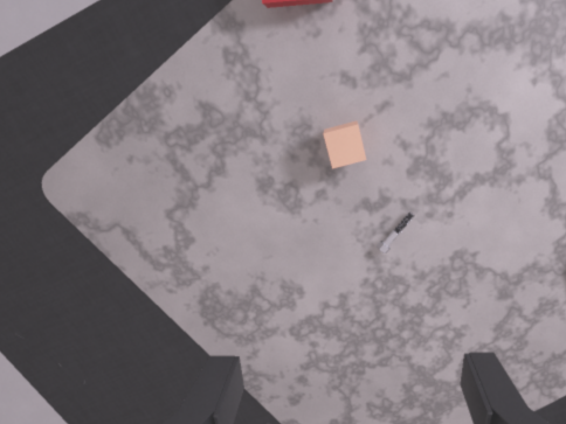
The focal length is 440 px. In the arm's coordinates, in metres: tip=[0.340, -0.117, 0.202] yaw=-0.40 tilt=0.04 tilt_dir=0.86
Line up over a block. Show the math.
Block: at (344, 144)
Spot straight below the gripper: (345, 192)
Offset right in the picture ~ 0.000 m
Offset up in the picture ~ 0.039 m
Picture right, in the arm's axes = (cos(yaw), sin(yaw)) = (cos(-0.40), sin(-0.40)) = (0.921, -0.389)
Picture up, in the arm's axes = (-sin(yaw), cos(yaw)) = (0.389, 0.921)
Move = offset right * picture right + offset up * picture up = 0.000 * (0.921, -0.389) + 0.039 * (0.389, 0.921) = (0.015, 0.036) m
Target = tip + move = (0.340, -0.117) + (0.015, 0.036) = (0.355, -0.081) m
Distance to move = sqrt(0.015**2 + 0.036**2) = 0.039 m
Lined up already (within 0.02 m)? 0.039 >= 0.02, so no
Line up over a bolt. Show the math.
Bolt: at (394, 234)
Spot straight below the gripper: (345, 192)
Offset right in the picture ~ 0.037 m
Offset up in the picture ~ -0.032 m
Picture right, in the arm's axes = (cos(yaw), sin(yaw)) = (cos(-0.40), sin(-0.40)) = (0.921, -0.389)
Picture up, in the arm's axes = (-sin(yaw), cos(yaw)) = (0.389, 0.921)
Move = offset right * picture right + offset up * picture up = 0.037 * (0.921, -0.389) + (-0.032) * (0.389, 0.921) = (0.022, -0.044) m
Target = tip + move = (0.340, -0.117) + (0.022, -0.044) = (0.362, -0.161) m
Distance to move = sqrt(0.022**2 + (-0.044)**2) = 0.049 m
Lined up already (within 0.02 m)? 0.049 >= 0.02, so no
